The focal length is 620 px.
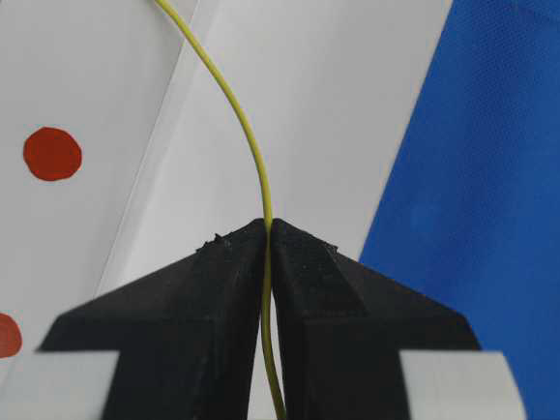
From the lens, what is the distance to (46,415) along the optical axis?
6.1 cm

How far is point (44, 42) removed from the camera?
0.604 ft

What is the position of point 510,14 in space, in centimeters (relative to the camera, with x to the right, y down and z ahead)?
(8.4, -7.2, 22.8)

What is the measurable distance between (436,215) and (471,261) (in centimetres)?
2.4

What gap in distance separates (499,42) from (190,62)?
117 mm

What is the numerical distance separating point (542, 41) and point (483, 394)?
202mm

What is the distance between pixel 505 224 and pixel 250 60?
121mm

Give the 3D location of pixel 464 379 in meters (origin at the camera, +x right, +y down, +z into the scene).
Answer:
(0.020, 0.018, 0.067)

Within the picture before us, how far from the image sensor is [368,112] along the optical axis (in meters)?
0.213

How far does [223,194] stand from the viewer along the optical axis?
8.33 inches

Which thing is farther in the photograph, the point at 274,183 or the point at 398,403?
the point at 274,183

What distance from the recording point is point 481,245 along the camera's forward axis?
0.245 metres

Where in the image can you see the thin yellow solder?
[247, 129]

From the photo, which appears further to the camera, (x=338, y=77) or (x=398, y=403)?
(x=338, y=77)

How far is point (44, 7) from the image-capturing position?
0.183 m

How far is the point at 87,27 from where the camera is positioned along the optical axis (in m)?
0.186

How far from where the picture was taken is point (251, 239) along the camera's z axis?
0.135 metres
